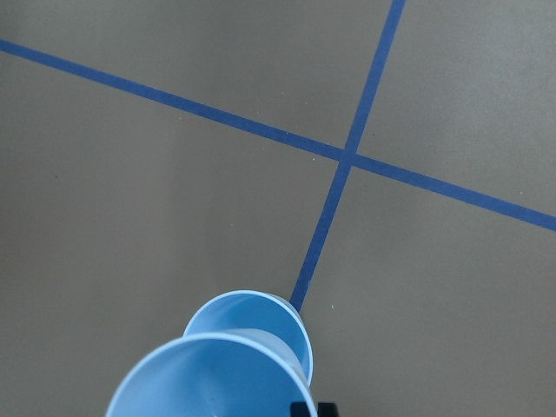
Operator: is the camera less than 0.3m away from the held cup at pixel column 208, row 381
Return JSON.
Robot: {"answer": true}
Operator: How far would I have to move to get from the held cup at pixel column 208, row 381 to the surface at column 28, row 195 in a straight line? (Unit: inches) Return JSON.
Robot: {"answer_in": 9.4}
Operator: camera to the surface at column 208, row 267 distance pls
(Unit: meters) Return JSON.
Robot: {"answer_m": 0.316}
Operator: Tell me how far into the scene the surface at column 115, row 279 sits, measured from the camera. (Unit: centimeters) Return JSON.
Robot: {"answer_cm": 32.4}
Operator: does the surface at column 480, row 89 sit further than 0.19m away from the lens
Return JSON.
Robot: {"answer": true}
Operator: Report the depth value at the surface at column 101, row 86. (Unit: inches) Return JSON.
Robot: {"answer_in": 13.5}
